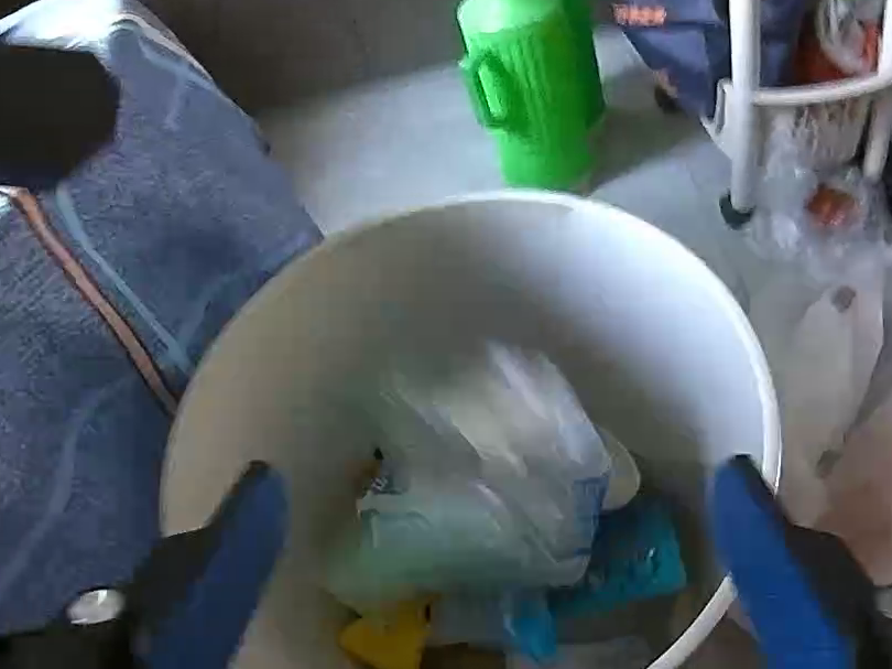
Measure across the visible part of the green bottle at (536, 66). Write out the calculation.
Actual size ≈ 14.7 cm
Endpoints: (463, 78), (577, 60)
Size in pixels = √((577 - 463)² + (78 - 60)²) = 115 px
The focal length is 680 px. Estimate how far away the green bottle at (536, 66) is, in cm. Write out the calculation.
Distance = focal length × actual size / size in pixels = 680 × 14.7 / 115 = 86.9 cm
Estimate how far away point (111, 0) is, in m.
0.283
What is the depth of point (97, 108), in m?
0.078
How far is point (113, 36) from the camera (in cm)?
24.0
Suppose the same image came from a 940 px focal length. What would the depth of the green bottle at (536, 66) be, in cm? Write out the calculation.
Distance = focal length × actual size / size in pixels = 940 × 14.7 / 115 = 120.2 cm
